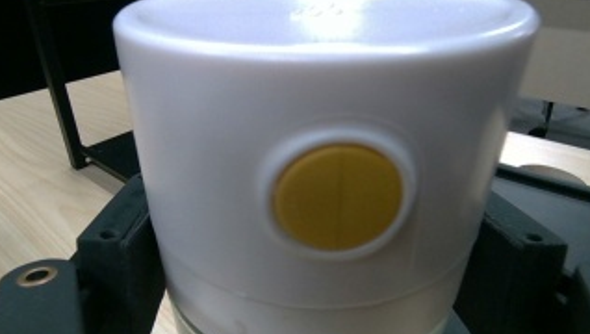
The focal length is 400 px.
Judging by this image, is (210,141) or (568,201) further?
(568,201)

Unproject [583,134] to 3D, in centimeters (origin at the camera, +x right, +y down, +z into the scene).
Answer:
(127.1, -14.4, 188.9)

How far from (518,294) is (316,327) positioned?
0.04m

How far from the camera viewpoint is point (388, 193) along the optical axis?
0.173ft

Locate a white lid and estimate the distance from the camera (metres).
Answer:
(321,128), 0.047 metres

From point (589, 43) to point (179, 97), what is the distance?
5.147 feet

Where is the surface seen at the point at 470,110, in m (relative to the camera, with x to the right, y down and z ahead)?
(0.022, -0.007, 0.052)

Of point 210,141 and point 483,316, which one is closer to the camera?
point 210,141

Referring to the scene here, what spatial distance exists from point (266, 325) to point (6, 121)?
17.79 inches

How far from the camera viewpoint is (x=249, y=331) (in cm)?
6.4

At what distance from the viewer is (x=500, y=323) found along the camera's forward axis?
0.08m

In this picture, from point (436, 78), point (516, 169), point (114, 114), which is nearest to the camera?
point (436, 78)

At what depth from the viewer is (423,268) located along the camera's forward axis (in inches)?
2.51

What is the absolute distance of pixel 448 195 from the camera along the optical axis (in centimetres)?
5.8

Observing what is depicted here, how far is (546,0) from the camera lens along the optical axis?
51.26 inches

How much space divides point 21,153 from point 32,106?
12.4 centimetres

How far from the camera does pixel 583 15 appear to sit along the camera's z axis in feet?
4.16

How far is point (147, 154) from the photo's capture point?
6.0 cm
